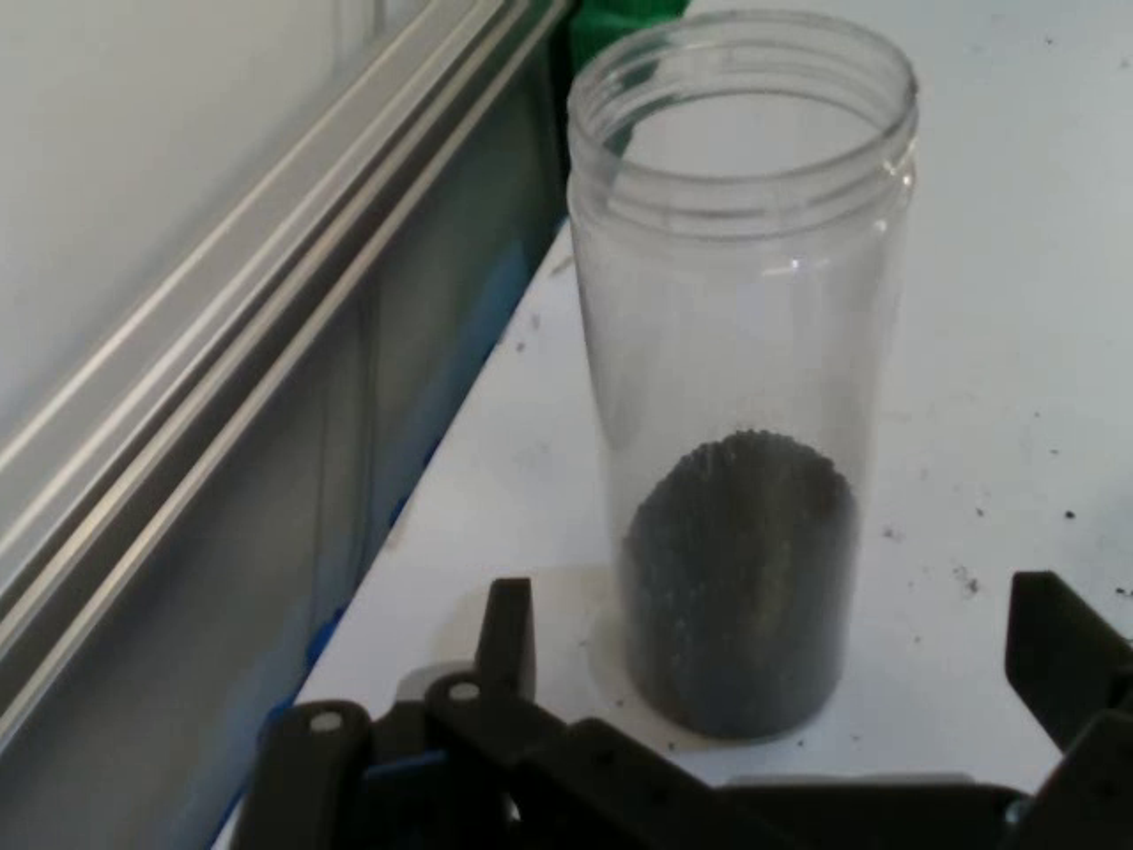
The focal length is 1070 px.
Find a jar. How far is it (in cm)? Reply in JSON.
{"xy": [740, 190], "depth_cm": 17.2}
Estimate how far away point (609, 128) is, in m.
0.20
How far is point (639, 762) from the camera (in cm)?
10.9
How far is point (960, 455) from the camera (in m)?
0.36
